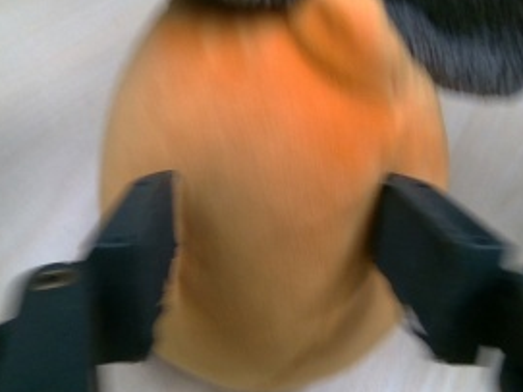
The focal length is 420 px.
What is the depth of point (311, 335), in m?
0.123
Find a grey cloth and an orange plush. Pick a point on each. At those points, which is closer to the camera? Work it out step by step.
Grey cloth: at (458, 10), depth ≈ 13.3 cm
Orange plush: at (276, 101), depth ≈ 10.7 cm
Comparison: 10.7 < 13.3
Answer: orange plush
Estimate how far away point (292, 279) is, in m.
0.116
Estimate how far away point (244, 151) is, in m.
0.110
